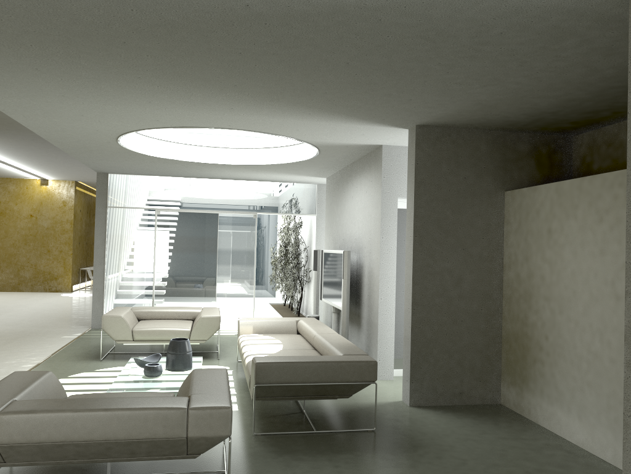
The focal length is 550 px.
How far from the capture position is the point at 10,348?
751 centimetres

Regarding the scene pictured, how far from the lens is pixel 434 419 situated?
4.84m

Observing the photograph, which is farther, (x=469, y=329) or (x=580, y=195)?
(x=469, y=329)

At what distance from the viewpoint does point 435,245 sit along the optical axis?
5.30 m

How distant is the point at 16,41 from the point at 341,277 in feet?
15.4

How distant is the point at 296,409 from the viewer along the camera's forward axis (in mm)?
5026

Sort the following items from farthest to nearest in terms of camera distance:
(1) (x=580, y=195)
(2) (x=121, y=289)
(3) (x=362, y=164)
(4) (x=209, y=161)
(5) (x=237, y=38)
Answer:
(2) (x=121, y=289)
(4) (x=209, y=161)
(3) (x=362, y=164)
(1) (x=580, y=195)
(5) (x=237, y=38)

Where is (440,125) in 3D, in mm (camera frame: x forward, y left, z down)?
(5277, -1211, -1074)

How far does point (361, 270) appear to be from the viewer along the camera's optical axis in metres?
7.03

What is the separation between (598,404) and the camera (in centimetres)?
405

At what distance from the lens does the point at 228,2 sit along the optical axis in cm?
274

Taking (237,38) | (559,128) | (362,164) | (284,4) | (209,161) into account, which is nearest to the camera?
(284,4)

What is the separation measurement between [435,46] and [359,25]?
1.80ft

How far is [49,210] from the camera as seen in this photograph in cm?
1600

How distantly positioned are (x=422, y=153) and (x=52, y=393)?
12.2 feet

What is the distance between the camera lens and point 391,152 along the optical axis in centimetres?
633

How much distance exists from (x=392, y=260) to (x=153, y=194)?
5135 mm

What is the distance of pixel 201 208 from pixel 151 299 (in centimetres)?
182

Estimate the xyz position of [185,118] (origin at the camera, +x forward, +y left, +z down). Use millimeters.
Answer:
(5284, 1260, -1141)

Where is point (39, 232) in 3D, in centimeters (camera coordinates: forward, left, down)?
(1594, 805, -12)

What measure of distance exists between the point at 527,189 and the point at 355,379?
7.75 ft

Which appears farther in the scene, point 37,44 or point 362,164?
point 362,164

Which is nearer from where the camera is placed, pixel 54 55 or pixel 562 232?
pixel 54 55
